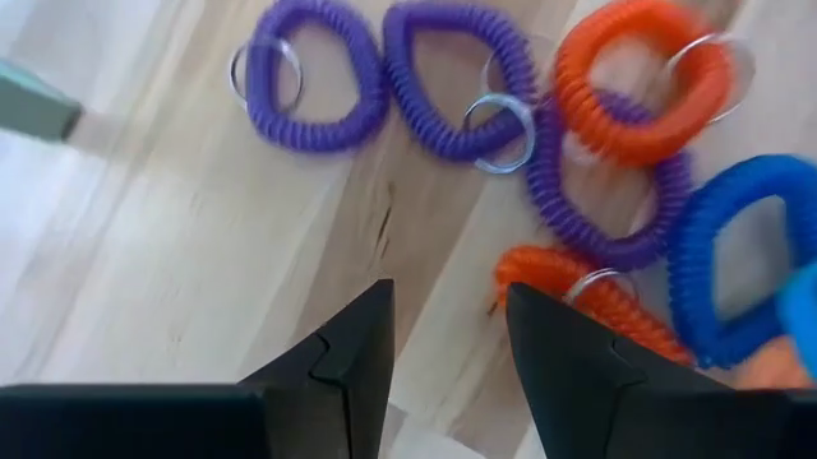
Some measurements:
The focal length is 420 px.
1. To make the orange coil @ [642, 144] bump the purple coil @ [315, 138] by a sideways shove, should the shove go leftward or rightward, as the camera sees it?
leftward
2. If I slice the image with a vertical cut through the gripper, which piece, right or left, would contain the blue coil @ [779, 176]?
right
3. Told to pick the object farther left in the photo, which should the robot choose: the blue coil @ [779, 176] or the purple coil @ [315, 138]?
the purple coil
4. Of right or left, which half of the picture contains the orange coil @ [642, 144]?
right
